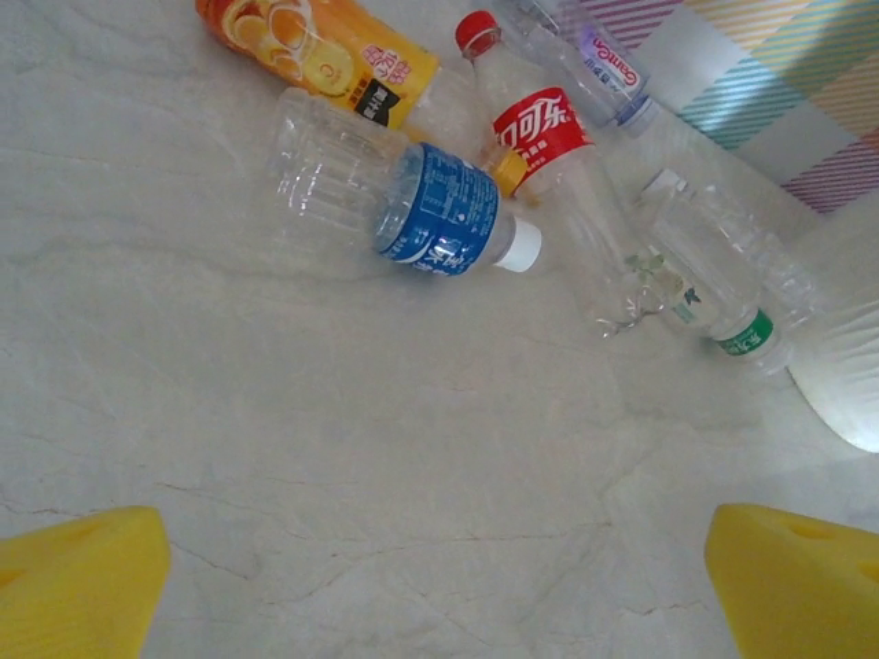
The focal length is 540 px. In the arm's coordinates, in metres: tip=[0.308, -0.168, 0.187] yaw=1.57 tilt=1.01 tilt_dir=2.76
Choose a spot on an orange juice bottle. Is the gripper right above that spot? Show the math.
Orange juice bottle: pixel (331, 48)
Going straight down, the gripper lands at: (232, 567)
Error right in the picture ≈ 0.001 m
Error up in the picture ≈ 0.251 m
Picture right, in the arm's axes = (cos(yaw), sin(yaw)) = (cos(1.57), sin(1.57)) = (0.001, 1.000)
Picture up, in the arm's axes = (-sin(yaw), cos(yaw)) = (-1.000, 0.001)
Move = error right * picture right + error up * picture up = 0.001 * (0.001, 1.000) + 0.251 * (-1.000, 0.001) = (-0.251, 0.001) m
New position = tip + move = (0.308, -0.168) + (-0.251, 0.001) = (0.057, -0.167) m
Distance to move = sqrt((-0.251)^2 + 0.001^2) = 0.251 m
Lined up (within 0.02 m)? 0.251 >= 0.02, so no
